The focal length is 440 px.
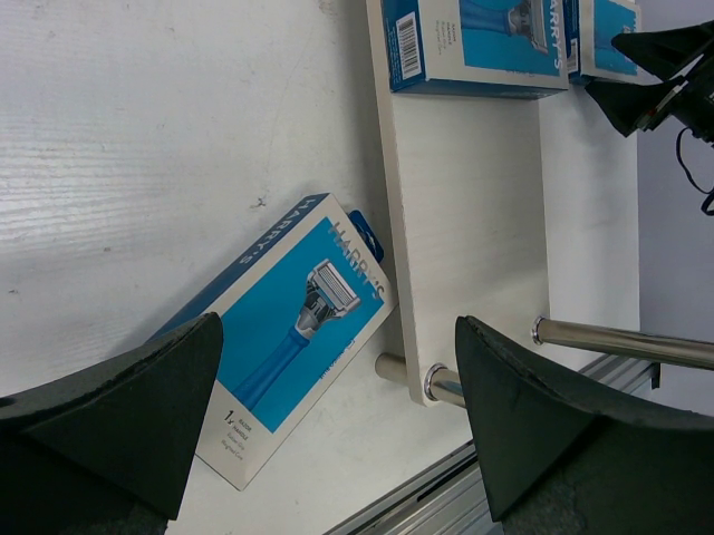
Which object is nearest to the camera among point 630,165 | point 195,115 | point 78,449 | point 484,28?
point 78,449

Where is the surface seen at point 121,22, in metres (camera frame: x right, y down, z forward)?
(-0.142, -0.152, 0.263)

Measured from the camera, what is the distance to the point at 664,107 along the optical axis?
1.645ft

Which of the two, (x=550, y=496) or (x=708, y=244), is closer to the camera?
(x=550, y=496)

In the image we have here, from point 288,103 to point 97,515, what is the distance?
30.9 centimetres

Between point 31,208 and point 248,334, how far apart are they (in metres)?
0.143

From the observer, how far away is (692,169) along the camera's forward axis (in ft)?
2.413

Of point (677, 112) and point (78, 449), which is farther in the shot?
point (677, 112)

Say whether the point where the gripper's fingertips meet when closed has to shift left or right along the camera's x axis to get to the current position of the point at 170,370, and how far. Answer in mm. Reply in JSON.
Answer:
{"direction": "left", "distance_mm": 40}

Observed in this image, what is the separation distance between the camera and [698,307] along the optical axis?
0.765 m

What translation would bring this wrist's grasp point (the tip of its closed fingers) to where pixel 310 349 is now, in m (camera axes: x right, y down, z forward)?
(-0.027, 0.039, 0.171)

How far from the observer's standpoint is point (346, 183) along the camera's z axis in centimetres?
37.2

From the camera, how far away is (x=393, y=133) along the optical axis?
1.047ft

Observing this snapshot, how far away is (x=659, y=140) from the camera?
0.762m

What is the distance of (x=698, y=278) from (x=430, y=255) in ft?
2.238

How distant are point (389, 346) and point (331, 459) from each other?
0.112m

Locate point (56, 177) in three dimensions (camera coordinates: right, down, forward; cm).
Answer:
(-17.1, -5.4, 24.8)

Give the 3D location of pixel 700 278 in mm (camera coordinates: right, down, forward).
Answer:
(603, 10, 756)

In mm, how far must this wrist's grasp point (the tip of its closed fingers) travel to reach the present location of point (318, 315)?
176

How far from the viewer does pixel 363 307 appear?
347 millimetres

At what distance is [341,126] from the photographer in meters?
0.366

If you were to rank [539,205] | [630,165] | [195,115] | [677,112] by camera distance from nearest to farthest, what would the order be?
[195,115], [539,205], [677,112], [630,165]

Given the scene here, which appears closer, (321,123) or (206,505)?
(206,505)

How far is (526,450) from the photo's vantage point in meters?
0.089

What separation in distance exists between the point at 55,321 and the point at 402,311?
0.760 ft

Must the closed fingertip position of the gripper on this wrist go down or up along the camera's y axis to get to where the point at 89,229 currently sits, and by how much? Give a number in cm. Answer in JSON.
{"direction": "up", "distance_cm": 4.3}
